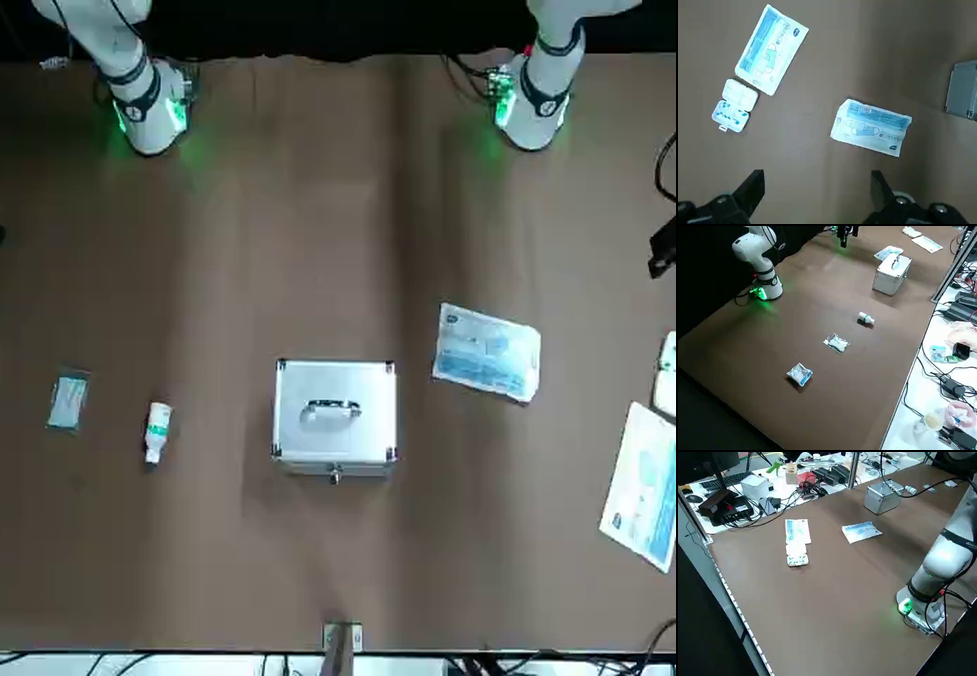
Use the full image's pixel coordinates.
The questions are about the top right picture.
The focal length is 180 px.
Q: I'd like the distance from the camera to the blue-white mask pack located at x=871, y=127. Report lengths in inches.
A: 23.5 in
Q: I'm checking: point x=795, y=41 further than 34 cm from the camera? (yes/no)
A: Yes
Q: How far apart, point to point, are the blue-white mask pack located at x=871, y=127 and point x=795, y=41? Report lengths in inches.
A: 14.5 in
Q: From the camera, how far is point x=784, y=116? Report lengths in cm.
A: 61.7 cm
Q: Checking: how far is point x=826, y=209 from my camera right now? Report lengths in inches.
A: 26.4 in
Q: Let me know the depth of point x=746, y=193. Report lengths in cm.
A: 11.1 cm
